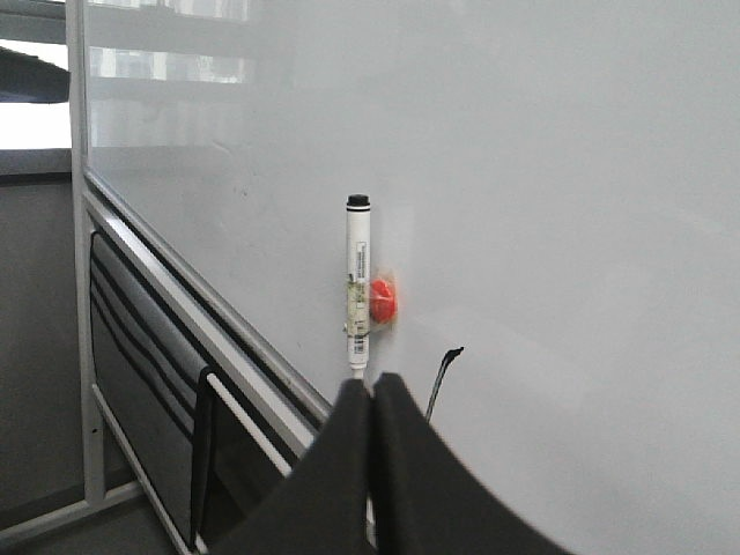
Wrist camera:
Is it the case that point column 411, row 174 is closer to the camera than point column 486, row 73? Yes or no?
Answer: no
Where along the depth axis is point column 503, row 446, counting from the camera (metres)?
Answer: roughly 0.320 metres
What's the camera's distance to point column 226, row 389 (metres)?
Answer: roughly 0.596 metres
